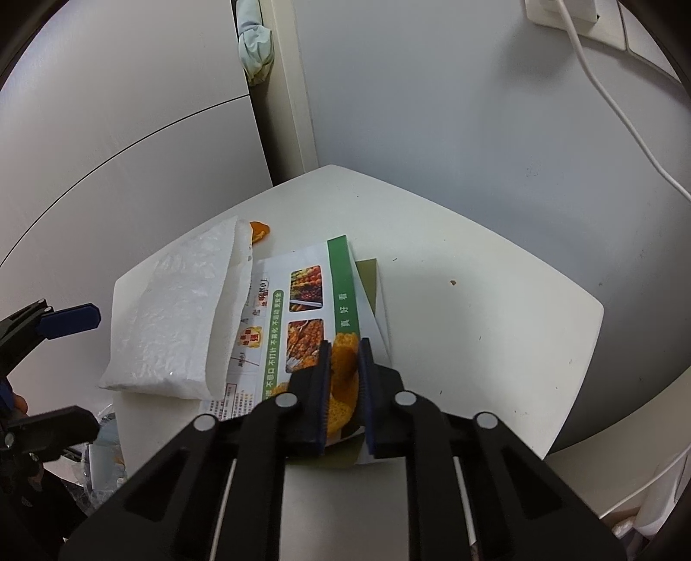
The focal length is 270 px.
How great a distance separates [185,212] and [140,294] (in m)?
0.206

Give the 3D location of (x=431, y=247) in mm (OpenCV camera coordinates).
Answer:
(75, -31, 216)

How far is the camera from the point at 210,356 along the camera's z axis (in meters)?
0.128

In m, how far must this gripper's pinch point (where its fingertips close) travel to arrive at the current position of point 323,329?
0.042

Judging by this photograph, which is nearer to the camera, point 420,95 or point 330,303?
point 330,303

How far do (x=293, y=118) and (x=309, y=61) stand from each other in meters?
0.100

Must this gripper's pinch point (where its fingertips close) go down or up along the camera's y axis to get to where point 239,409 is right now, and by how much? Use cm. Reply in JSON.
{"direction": "down", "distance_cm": 3.4}

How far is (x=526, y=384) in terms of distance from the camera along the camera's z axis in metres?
0.126

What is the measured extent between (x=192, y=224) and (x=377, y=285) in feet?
1.174

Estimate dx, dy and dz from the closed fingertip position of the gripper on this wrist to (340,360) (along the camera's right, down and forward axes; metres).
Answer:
(-0.003, -0.001, -0.010)

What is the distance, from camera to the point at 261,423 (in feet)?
0.217

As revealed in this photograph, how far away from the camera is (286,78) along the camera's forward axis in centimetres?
31.0

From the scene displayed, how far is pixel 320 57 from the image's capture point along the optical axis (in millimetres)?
270

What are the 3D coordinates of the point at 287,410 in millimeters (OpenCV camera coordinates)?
(-17, 39, 74)

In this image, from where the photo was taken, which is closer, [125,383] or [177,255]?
[125,383]

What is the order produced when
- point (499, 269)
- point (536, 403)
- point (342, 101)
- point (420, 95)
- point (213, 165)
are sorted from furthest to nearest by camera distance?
point (213, 165) → point (342, 101) → point (420, 95) → point (499, 269) → point (536, 403)

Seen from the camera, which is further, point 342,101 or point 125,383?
point 342,101

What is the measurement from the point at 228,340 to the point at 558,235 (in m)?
0.278

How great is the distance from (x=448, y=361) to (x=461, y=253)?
0.101 m

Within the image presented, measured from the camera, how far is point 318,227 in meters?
0.251

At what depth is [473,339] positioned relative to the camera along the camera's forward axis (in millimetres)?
153

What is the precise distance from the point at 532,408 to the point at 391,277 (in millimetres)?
137

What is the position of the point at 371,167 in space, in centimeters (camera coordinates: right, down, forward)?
(3.8, -16.1, 34.1)

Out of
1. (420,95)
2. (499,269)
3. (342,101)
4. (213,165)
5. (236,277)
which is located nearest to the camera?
(236,277)

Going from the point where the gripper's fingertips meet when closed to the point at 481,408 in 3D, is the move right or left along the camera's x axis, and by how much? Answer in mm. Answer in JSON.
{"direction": "right", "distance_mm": 76}

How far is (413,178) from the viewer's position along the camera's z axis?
0.296 m

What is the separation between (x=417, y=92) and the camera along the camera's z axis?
0.707ft
